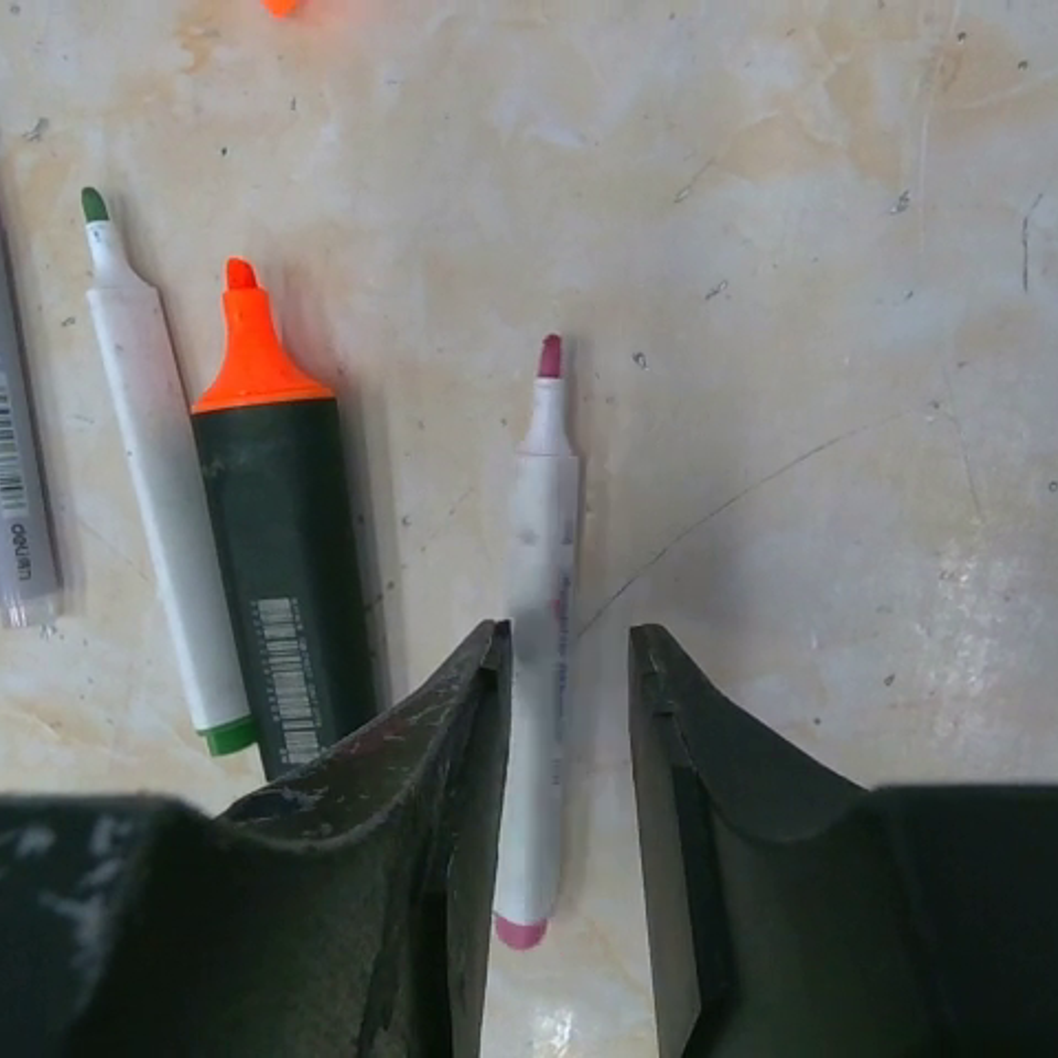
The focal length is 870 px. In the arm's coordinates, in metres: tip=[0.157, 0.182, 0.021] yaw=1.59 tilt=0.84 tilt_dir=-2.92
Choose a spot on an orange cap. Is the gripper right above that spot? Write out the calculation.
Orange cap: pixel (258, 373)
Going straight down, the gripper lands at: (588, 640)
Gap right in the image ≈ -0.057 m
Gap up in the image ≈ 0.048 m
Image right, in the arm's axes = (cos(yaw), sin(yaw)) = (cos(1.59), sin(1.59)) = (-0.019, 1.000)
Image up, in the arm's axes = (-sin(yaw), cos(yaw)) = (-1.000, -0.019)
Move = gap right × image right + gap up × image up = -0.057 × (-0.019, 1.000) + 0.048 × (-1.000, -0.019) = (-0.047, -0.058) m
Target = tip + move = (0.157, 0.182) + (-0.047, -0.058) = (0.110, 0.124) m
Distance to move = √((-0.047)² + (-0.058)²) = 0.075 m
Lined up (within 0.02 m)? 0.075 ≥ 0.02, so no
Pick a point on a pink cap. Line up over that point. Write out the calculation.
Pink cap: pixel (519, 937)
Going straight down, the gripper lands at: (588, 640)
Gap right in the image ≈ -0.013 m
Gap up in the image ≈ -0.058 m
Image right, in the arm's axes = (cos(yaw), sin(yaw)) = (cos(1.59), sin(1.59)) = (-0.019, 1.000)
Image up, in the arm's axes = (-sin(yaw), cos(yaw)) = (-1.000, -0.019)
Move = gap right × image right + gap up × image up = -0.013 × (-0.019, 1.000) + (-0.058) × (-1.000, -0.019) = (0.058, -0.012) m
Target = tip + move = (0.157, 0.182) + (0.058, -0.012) = (0.215, 0.170) m
Distance to move = √(0.058² + (-0.012)²) = 0.059 m
Lined up already (within 0.02 m)? 0.059 ≥ 0.02, so no
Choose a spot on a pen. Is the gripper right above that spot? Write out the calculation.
Pen: pixel (25, 578)
Going straight down, the gripper lands at: (588, 640)
Gap right in the image ≈ -0.116 m
Gap up in the image ≈ 0.009 m
Image right, in the arm's axes = (cos(yaw), sin(yaw)) = (cos(1.59), sin(1.59)) = (-0.019, 1.000)
Image up, in the arm's axes = (-sin(yaw), cos(yaw)) = (-1.000, -0.019)
Move = gap right × image right + gap up × image up = -0.116 × (-0.019, 1.000) + 0.009 × (-1.000, -0.019) = (-0.007, -0.116) m
Target = tip + move = (0.157, 0.182) + (-0.007, -0.116) = (0.150, 0.066) m
Distance to move = √((-0.007)² + (-0.116)²) = 0.116 m
Lined up (within 0.02 m)? 0.116 ≥ 0.02, so no
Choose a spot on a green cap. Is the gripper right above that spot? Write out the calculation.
Green cap: pixel (225, 739)
Going straight down, the gripper lands at: (588, 640)
Gap right in the image ≈ -0.070 m
Gap up in the image ≈ -0.021 m
Image right, in the arm's axes = (cos(yaw), sin(yaw)) = (cos(1.59), sin(1.59)) = (-0.019, 1.000)
Image up, in the arm's axes = (-sin(yaw), cos(yaw)) = (-1.000, -0.019)
Move = gap right × image right + gap up × image up = -0.070 × (-0.019, 1.000) + (-0.021) × (-1.000, -0.019) = (0.022, -0.070) m
Target = tip + move = (0.157, 0.182) + (0.022, -0.070) = (0.179, 0.112) m
Distance to move = √(0.022² + (-0.070)²) = 0.073 m
Lined up (within 0.02 m)? 0.073 ≥ 0.02, so no
